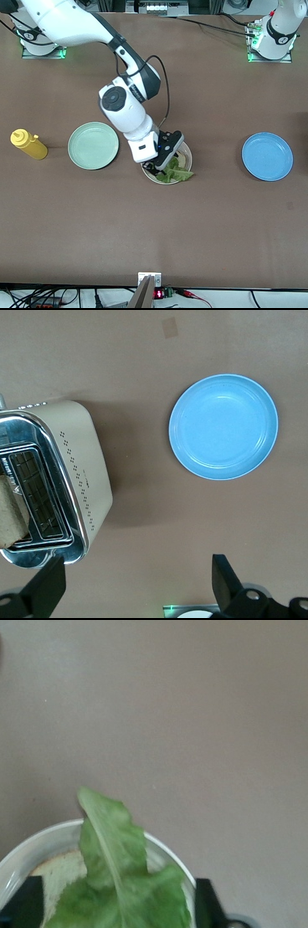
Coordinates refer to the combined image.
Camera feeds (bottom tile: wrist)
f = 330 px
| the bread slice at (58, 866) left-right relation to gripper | left |
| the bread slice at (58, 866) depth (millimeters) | 281 |
